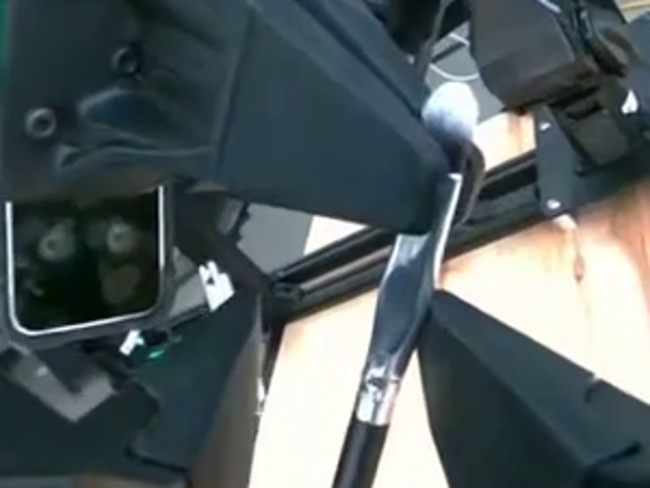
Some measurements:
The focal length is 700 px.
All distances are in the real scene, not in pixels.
How far would I have to move to get from the spot at (544,387) to the spot at (581,100) in a straight line? A rough figure will do. about 19 inches
Estimate the distance from the camera to the spot at (527,367). A rough figure will do. about 3 inches
For this image, determine the depth of the spot at (126,300). A rough figure will do. about 7 inches
If I'm looking through this camera, how far away is the spot at (581,100)? A rough figure will do. about 20 inches
For this photo, is the spot at (228,139) or the spot at (544,387) closer to the camera? the spot at (544,387)
The spot at (646,92) or the spot at (66,285): which one is nearer the camera? the spot at (66,285)
